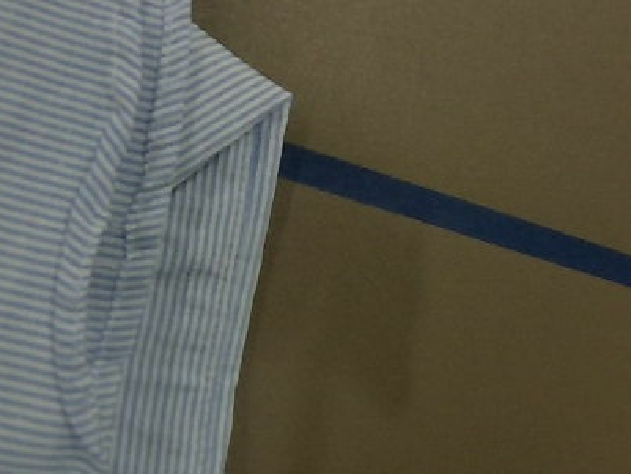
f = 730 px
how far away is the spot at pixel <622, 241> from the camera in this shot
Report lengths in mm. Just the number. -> 235
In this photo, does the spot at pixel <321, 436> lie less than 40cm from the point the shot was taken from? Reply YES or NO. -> YES
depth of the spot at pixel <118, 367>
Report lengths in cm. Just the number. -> 18.1
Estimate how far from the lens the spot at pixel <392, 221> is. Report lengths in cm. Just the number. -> 20.9
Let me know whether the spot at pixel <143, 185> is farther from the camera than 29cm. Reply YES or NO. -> NO
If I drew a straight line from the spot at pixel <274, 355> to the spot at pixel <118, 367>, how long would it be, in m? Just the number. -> 0.042
